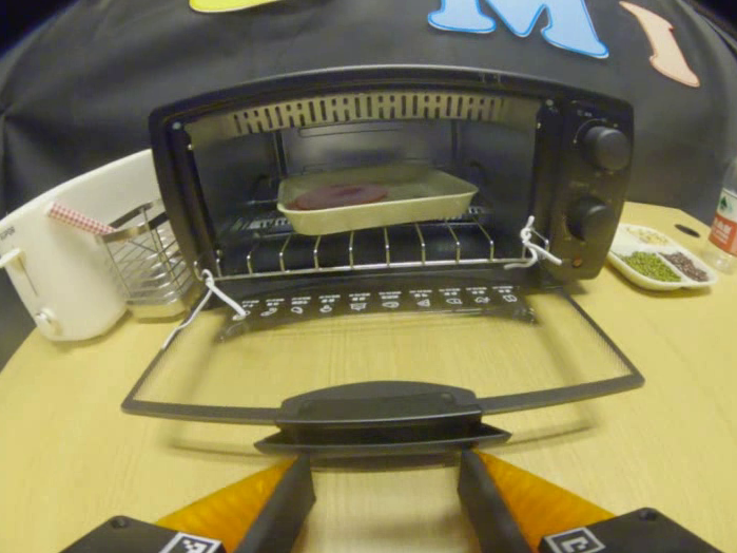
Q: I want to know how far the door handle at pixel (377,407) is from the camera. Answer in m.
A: 0.135 m
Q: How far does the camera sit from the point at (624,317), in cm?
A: 22.3 cm
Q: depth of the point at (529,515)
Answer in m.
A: 0.071 m
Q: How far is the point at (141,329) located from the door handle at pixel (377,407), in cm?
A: 28.6 cm
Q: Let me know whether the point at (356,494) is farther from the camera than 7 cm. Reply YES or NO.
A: YES
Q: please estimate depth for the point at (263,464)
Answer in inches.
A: 5.9 in
